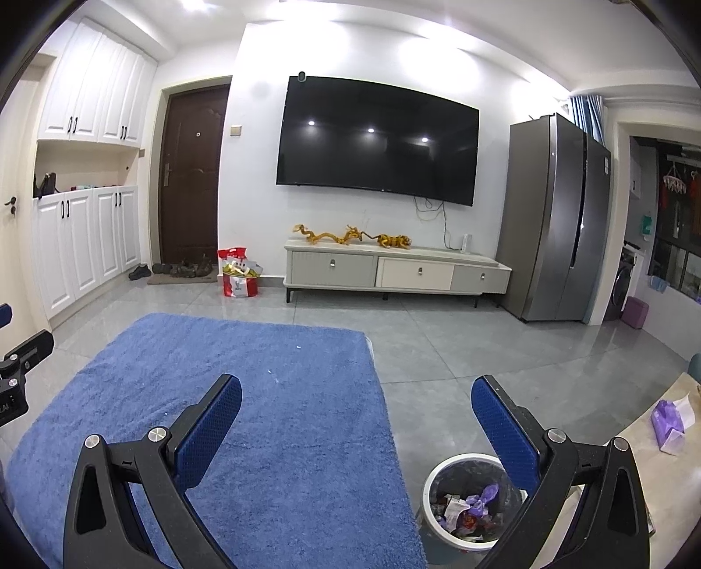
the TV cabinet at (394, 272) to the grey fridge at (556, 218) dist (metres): 1.36
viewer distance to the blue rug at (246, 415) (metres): 0.33
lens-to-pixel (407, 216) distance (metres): 2.06
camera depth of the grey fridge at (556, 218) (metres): 1.57
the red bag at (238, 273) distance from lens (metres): 1.83
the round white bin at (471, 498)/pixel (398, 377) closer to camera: round white bin at (471, 498)
